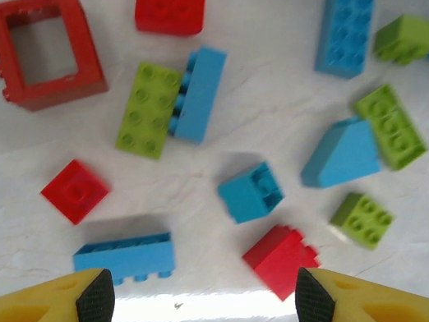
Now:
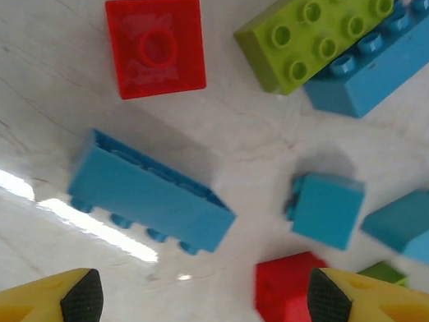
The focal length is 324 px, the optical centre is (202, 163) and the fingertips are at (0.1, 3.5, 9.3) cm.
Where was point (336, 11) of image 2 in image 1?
[147, 104]
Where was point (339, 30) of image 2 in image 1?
[158, 109]
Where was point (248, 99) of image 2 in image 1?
[153, 172]
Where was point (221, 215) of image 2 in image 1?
[169, 245]
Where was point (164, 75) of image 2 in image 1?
[86, 200]
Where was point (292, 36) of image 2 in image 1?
[134, 134]
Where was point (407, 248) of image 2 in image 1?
[322, 181]
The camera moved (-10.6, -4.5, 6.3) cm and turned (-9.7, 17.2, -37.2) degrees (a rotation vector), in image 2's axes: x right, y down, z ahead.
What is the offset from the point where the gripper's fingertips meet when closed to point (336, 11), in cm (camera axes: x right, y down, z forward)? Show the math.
Same point in image 1: (147, 104)
Lens distortion: small
Without the rotation = (147, 104) rotated by (9.7, -17.2, 37.2) degrees = (114, -17)
Shift in x = 114 - 336 = -222 px
Pixels from centre = 114 - 202 = -88 px
Depth = (focal length · move right - pixels from centre · move ahead) / shift = (324 · (-10.6) - (-88) · 6.3) / (-222) = (-3434.4 - (-554.4)) / (-222) = -2880 / (-222) = 13.0 cm
Right of the camera ≈ 5.5 cm
Down from the camera ≈ -6.2 cm
Offset = (right, down, depth) - fingertips = (5.5, -6.2, 13.0) - (0.1, 3.5, 9.3) = (5.4, -9.7, 3.7) cm
Would the fingertips close on that exact spot? no
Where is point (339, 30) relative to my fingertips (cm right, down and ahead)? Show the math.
Same point in image 1: (158, 109)
Lens distortion: small
Without the rotation = (158, 109) rotated by (9.7, -17.2, 37.2) degrees = (121, -3)
Shift in x = 121 - 339 = -218 px
Pixels from centre = 121 - 202 = -81 px
Depth = (focal length · move right - pixels from centre · move ahead) / shift = (324 · (-10.6) - (-81) · 6.3) / (-218) = (-3434.4 - (-510.3)) / (-218) = -2924.1 / (-218) = 13.4 cm
Right of the camera ≈ 5.8 cm
Down from the camera ≈ -5.6 cm
Offset = (right, down, depth) - fingertips = (5.8, -5.6, 13.4) - (0.1, 3.5, 9.3) = (5.7, -9.1, 4.1) cm
Would the fingertips close on that exact spot? no
